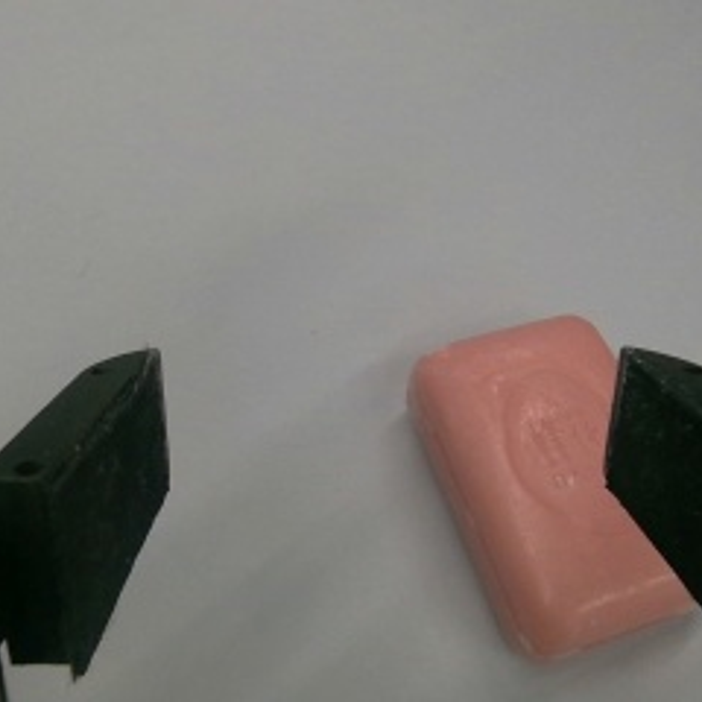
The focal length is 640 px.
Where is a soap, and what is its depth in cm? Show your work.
Position in the image: (551, 484)
Endpoints: (494, 332), (598, 643)
Apparent size = sqrt((598 - 494)^2 + (643 - 332)^2) = 328 px
True size: about 7.5 cm
Depth = focal length * true size / apparent size = 640 * 7.5 / 328 = 14.6 cm
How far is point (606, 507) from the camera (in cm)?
14.0
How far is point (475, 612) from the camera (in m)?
0.155
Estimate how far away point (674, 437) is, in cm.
8.4
